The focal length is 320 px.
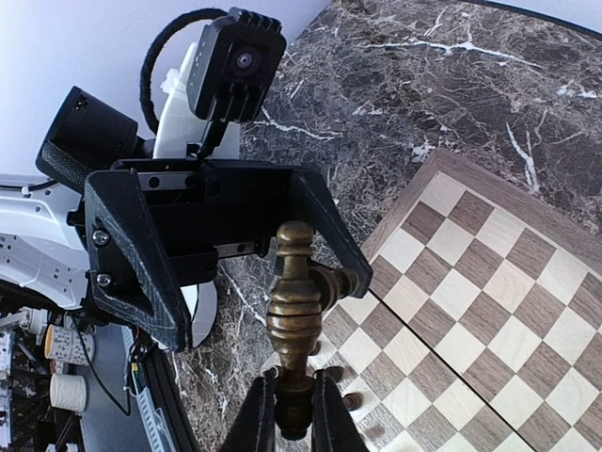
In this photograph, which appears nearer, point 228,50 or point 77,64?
point 228,50

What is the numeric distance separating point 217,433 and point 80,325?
1.918ft

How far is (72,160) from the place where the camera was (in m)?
0.174

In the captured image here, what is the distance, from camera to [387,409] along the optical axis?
0.724 ft

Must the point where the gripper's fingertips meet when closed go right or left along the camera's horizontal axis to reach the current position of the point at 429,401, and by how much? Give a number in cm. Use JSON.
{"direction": "right", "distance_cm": 10.3}

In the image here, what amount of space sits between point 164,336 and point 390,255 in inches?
8.43

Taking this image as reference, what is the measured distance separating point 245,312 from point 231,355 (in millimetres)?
59

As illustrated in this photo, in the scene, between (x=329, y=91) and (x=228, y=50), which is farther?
(x=329, y=91)

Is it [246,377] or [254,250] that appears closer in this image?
[254,250]

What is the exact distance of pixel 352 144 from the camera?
0.377m

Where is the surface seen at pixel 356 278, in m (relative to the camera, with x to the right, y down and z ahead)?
(0.028, 0.022, 0.136)

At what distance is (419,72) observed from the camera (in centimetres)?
34.6

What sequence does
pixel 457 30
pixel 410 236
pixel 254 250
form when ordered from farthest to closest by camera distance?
pixel 457 30 → pixel 410 236 → pixel 254 250

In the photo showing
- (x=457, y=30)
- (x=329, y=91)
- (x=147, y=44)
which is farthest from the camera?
(x=147, y=44)

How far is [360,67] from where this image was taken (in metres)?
0.417

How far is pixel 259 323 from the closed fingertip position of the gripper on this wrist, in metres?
0.287

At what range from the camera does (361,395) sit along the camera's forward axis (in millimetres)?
239

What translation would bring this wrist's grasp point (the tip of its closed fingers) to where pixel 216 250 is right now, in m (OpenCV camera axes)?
(-0.043, -0.038, 0.087)

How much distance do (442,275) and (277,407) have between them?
201 millimetres

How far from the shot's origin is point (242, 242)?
0.640ft

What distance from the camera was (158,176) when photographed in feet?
0.503

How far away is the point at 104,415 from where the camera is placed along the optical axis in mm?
544

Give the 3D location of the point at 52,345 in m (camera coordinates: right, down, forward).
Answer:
(-0.571, 0.281, 0.586)

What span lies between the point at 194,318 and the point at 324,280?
0.325 m

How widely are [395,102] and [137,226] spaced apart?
34.3 centimetres

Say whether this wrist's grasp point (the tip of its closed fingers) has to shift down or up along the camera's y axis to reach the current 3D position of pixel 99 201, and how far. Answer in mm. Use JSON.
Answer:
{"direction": "up", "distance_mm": 62}

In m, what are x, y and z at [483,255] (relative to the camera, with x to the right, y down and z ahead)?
(0.147, 0.022, 0.218)
